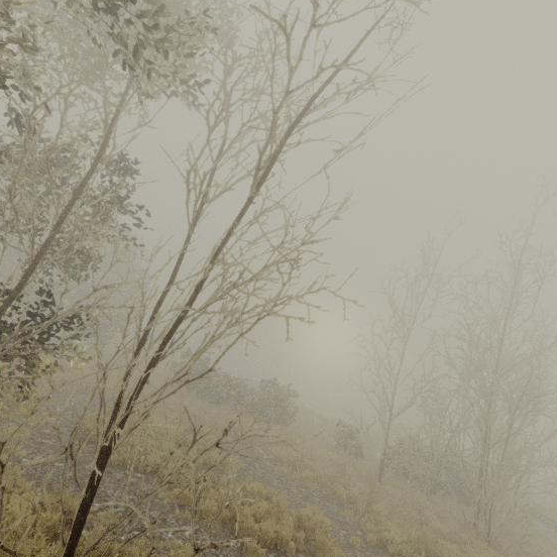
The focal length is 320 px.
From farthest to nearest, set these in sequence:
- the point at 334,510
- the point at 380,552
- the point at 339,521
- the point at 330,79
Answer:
1. the point at 334,510
2. the point at 339,521
3. the point at 380,552
4. the point at 330,79

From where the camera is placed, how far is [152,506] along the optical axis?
26.6ft

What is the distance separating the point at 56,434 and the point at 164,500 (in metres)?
4.66

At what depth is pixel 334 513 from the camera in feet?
39.5

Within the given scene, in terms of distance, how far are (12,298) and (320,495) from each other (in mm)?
13254

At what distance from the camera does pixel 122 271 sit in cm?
3076

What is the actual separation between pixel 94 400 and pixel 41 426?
571 cm

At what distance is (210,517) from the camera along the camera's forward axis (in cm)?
837

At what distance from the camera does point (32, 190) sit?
6.49 m

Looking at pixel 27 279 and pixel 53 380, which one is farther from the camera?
pixel 53 380

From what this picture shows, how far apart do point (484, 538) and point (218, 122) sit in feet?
62.5

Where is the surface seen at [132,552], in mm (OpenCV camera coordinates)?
(-2794, 5239, 6082)

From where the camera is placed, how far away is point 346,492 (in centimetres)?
1404

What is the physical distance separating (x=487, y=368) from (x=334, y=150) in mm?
17804

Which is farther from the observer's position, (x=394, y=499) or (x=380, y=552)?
(x=394, y=499)

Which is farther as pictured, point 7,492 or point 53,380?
point 53,380

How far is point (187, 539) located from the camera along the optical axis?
23.7 feet

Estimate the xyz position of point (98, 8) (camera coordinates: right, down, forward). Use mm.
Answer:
(-2662, -3979, 4707)

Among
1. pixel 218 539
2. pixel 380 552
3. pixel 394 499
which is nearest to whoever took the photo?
pixel 218 539

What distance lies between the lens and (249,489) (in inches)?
402

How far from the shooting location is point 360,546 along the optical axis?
32.6 ft

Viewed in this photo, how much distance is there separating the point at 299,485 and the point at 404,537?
14.6 feet
